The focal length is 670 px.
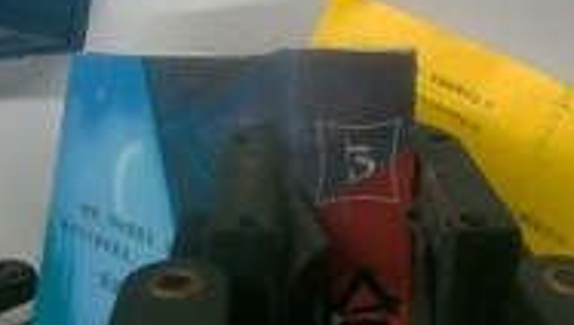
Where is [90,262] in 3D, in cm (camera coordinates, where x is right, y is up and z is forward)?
(-6.0, -3.0, 20.4)

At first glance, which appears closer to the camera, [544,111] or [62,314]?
[544,111]

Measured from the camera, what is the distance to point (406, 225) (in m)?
0.09

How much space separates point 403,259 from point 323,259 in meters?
0.01

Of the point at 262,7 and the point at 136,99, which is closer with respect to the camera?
the point at 136,99

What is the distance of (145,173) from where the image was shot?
7.31 inches

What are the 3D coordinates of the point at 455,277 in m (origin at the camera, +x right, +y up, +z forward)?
(0.019, -0.013, 0.078)

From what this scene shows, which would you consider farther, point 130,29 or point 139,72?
point 130,29

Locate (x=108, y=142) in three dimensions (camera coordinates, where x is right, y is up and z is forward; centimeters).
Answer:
(-5.4, 0.6, 20.0)

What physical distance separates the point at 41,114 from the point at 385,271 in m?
0.25

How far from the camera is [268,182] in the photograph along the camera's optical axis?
0.294 feet

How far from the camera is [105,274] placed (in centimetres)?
19.8

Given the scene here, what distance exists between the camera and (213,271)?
75 mm

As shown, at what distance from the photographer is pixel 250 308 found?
3.09 inches

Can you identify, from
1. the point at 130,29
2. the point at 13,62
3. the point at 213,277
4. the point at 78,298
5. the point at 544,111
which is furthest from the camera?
the point at 13,62

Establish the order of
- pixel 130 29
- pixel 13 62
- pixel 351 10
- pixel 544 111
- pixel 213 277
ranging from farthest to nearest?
pixel 13 62
pixel 130 29
pixel 351 10
pixel 544 111
pixel 213 277

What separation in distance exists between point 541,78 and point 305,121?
75 mm

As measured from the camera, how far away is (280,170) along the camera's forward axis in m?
0.09

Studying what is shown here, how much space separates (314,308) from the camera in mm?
89

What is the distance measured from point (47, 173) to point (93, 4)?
7.7 cm

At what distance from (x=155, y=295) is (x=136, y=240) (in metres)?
0.12

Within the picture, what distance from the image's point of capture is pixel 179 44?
0.25 meters

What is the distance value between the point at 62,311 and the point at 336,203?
15.4 cm
